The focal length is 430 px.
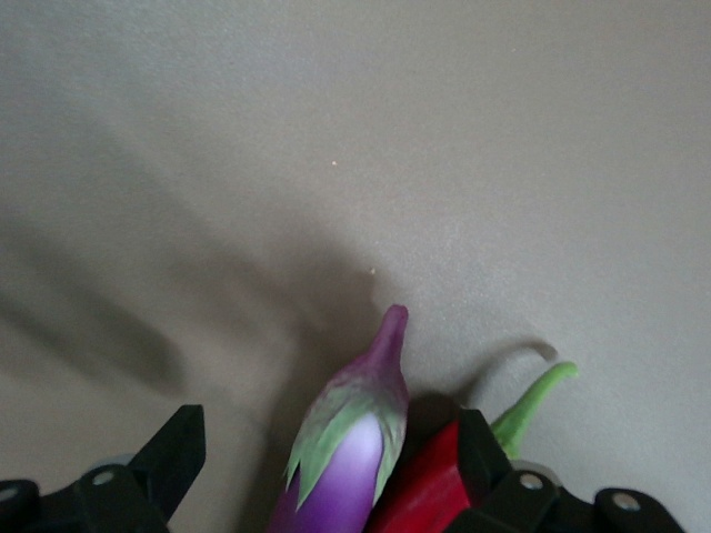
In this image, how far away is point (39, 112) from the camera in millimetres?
137

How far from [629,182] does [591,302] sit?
0.052 meters

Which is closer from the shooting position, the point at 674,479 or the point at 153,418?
the point at 153,418

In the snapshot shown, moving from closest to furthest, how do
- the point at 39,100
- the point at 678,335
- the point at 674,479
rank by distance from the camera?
1. the point at 39,100
2. the point at 678,335
3. the point at 674,479

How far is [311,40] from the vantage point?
0.476 ft

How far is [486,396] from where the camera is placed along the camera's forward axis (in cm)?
19.0

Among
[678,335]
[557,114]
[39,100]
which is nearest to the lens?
[39,100]

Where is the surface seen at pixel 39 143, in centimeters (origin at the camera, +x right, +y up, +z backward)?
(-10.4, 4.1, -13.9)

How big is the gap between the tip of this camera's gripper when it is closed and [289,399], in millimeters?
23

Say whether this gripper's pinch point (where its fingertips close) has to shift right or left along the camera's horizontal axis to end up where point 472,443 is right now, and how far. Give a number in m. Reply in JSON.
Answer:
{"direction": "right", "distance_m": 0.045}

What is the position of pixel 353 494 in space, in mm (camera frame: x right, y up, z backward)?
(-2, -75, -144)

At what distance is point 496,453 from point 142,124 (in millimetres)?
150

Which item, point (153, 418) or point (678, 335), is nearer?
point (153, 418)

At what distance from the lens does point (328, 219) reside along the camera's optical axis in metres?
0.160

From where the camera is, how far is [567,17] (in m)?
0.157

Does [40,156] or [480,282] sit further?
[480,282]

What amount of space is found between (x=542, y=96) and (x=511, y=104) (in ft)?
0.042

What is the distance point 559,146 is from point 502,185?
0.027 meters

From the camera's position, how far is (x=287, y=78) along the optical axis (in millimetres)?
146

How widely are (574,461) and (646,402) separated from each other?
0.044 meters

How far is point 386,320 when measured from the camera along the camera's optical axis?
6.74 inches

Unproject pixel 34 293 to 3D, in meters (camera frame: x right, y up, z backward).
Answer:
(-0.113, -0.008, -0.149)

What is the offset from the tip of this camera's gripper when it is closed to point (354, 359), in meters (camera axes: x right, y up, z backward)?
(0.009, 0.028, -0.006)

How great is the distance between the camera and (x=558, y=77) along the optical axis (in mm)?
161

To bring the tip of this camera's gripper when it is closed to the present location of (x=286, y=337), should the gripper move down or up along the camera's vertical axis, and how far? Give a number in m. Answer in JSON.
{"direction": "up", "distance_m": 0.037}

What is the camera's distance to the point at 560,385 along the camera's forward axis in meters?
0.195

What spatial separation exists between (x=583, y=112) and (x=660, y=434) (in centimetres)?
16.2
